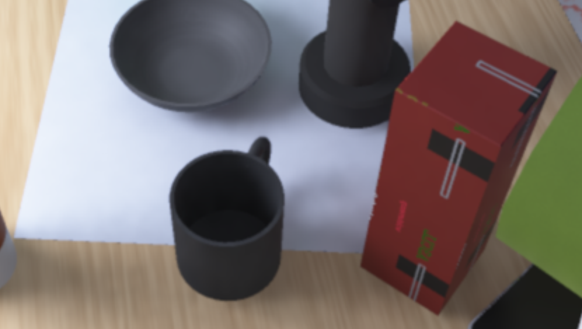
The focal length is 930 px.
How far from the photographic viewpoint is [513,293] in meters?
0.686

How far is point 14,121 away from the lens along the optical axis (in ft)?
2.524

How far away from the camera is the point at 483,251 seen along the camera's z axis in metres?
0.711

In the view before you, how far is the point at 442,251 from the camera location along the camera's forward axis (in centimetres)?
61.9

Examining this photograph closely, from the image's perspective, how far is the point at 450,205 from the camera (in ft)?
1.895

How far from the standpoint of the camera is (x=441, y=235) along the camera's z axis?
1.993 feet

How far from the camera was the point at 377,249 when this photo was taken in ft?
2.193

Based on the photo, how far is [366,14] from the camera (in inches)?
27.19
